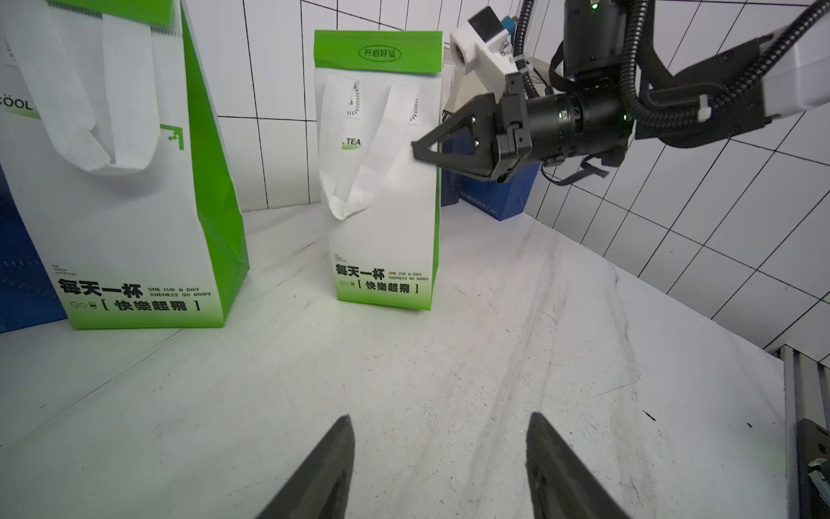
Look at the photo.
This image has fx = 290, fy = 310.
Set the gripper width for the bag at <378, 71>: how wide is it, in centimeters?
I'd say 11.9 cm.
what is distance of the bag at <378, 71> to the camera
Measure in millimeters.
Around 265 mm.
